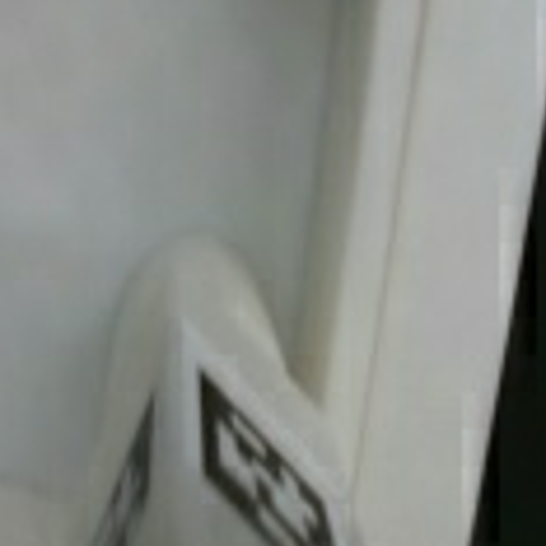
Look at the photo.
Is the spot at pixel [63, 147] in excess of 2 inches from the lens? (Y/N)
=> Y
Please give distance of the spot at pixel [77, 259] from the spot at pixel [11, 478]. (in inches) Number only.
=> 1.1
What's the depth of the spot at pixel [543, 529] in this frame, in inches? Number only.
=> 6.3
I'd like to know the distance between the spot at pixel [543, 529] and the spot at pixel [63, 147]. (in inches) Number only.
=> 4.3
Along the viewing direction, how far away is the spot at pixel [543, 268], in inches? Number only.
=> 6.0
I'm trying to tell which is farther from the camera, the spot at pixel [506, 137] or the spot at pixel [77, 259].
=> spot at pixel [77, 259]
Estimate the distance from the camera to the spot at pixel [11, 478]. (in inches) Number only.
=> 5.6
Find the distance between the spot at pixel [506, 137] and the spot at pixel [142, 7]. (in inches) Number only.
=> 2.5
